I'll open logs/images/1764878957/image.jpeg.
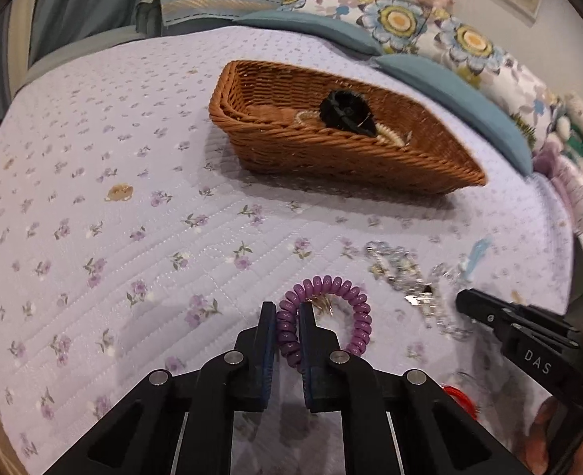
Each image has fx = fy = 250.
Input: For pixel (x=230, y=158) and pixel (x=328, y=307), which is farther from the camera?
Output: Pixel (x=230, y=158)
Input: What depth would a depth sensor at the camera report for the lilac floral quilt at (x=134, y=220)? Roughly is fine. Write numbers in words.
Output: Fourteen centimetres
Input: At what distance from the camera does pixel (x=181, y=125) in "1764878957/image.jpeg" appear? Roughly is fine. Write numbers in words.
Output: Twenty-two centimetres
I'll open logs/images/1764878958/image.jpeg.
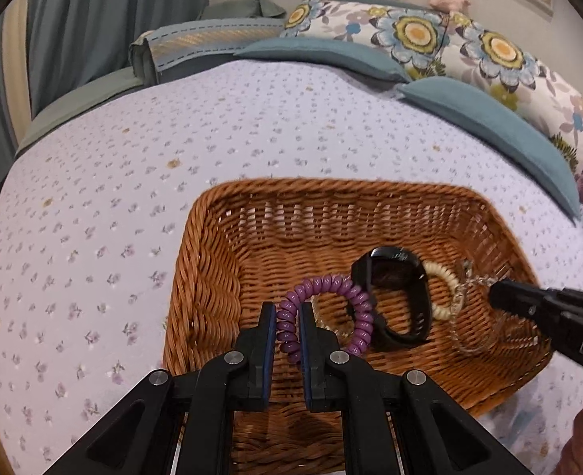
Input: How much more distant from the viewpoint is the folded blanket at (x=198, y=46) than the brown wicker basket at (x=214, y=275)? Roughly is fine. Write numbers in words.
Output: Fifty-five centimetres
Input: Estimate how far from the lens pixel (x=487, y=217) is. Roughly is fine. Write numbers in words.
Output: Twenty centimetres
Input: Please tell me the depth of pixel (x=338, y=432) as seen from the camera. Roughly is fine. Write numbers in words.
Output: Eleven centimetres
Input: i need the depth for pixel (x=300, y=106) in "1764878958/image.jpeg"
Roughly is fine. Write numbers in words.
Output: Forty-nine centimetres
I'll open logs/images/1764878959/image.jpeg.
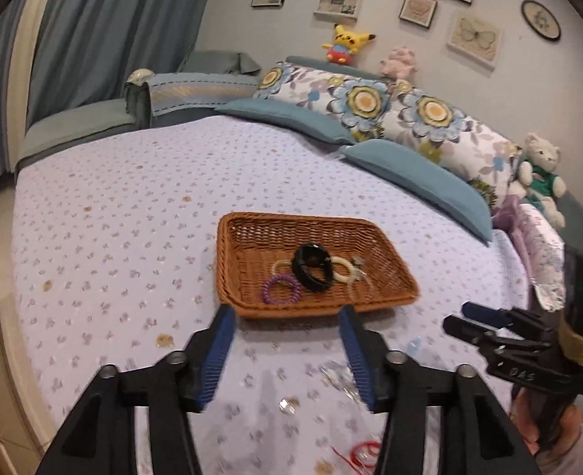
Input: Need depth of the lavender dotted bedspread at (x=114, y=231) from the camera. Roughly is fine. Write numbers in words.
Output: Thirty-six centimetres
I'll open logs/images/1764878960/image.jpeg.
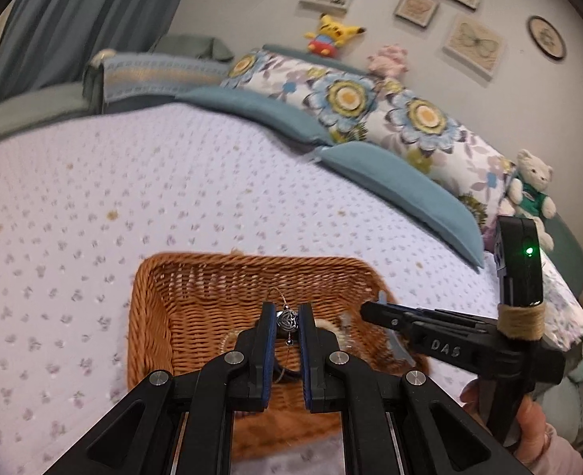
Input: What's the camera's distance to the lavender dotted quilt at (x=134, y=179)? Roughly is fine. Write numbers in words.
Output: Thirty-nine centimetres
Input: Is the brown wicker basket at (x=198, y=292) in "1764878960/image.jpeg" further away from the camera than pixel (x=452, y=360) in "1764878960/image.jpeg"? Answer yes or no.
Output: Yes
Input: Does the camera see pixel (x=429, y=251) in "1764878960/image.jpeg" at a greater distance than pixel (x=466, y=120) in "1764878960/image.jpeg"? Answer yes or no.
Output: No
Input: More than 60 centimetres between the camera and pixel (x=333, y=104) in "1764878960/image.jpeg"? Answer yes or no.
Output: Yes
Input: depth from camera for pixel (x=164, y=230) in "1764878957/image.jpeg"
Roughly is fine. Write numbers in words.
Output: Fourteen centimetres
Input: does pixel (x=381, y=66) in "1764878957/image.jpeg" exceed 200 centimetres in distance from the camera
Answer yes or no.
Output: No
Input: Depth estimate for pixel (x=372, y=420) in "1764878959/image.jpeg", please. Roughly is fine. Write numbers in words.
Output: Twenty-two centimetres
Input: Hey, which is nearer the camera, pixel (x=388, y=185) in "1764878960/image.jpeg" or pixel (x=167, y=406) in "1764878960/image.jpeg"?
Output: Pixel (x=167, y=406) in "1764878960/image.jpeg"
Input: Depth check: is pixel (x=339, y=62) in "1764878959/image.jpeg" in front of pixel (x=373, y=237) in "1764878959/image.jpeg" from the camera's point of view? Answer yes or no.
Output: No
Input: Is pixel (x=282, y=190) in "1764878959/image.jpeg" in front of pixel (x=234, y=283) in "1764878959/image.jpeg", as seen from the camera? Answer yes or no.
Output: No
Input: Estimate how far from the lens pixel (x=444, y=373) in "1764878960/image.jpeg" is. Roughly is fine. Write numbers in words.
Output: Twenty-eight centimetres
